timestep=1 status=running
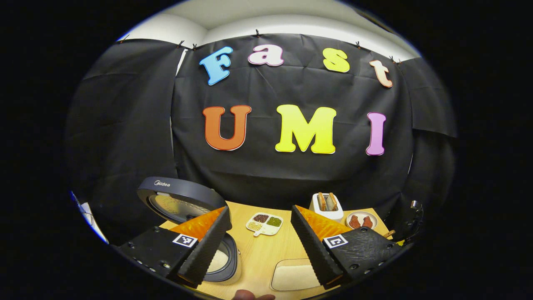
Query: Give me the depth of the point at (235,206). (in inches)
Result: 26.3 inches
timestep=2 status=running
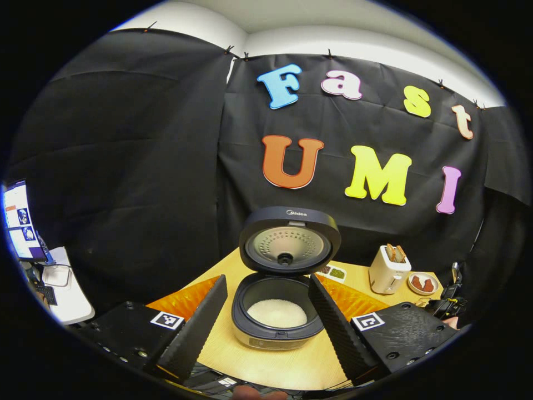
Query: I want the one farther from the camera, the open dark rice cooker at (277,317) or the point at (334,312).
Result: The open dark rice cooker at (277,317)
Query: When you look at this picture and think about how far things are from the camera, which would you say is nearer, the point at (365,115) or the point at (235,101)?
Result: The point at (365,115)
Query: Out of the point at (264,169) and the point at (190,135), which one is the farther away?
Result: The point at (264,169)
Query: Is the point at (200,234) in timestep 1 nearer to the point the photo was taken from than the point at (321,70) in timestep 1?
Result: Yes
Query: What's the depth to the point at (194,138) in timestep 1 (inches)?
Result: 30.5 inches
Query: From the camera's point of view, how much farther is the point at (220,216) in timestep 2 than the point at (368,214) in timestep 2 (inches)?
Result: 9.7 inches
